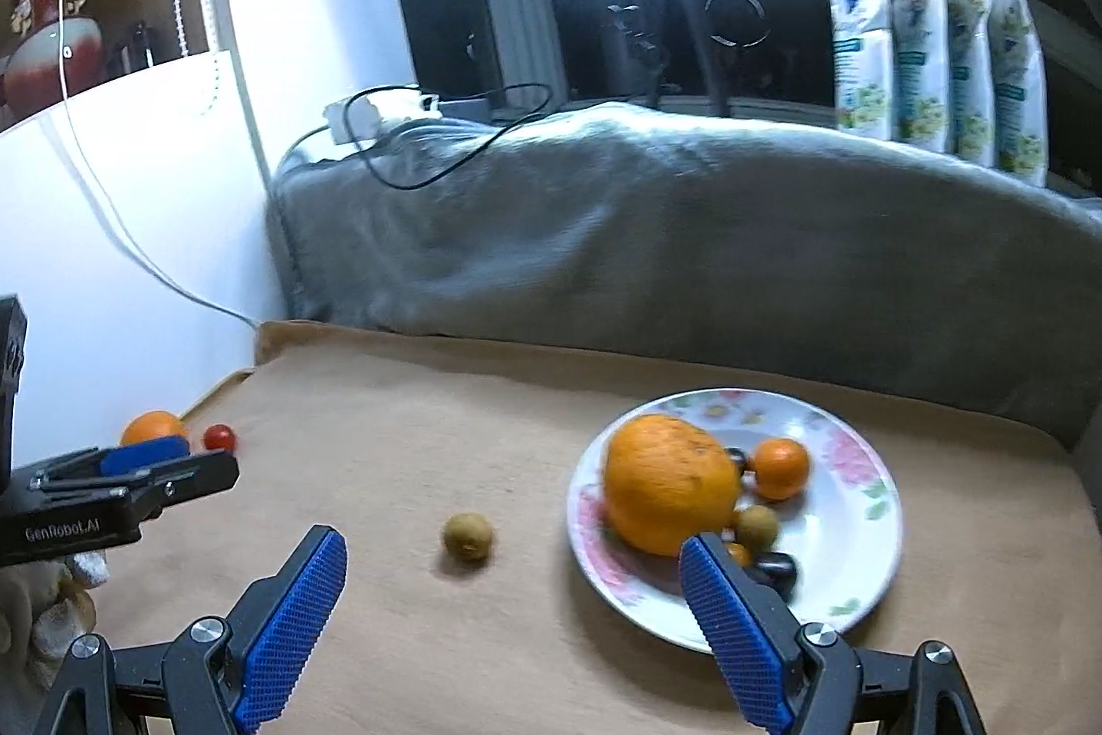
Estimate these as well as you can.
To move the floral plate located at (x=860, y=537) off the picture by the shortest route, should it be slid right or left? Right.
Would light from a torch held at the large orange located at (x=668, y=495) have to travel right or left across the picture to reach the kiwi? Left.
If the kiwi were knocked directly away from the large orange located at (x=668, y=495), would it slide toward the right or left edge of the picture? Left.
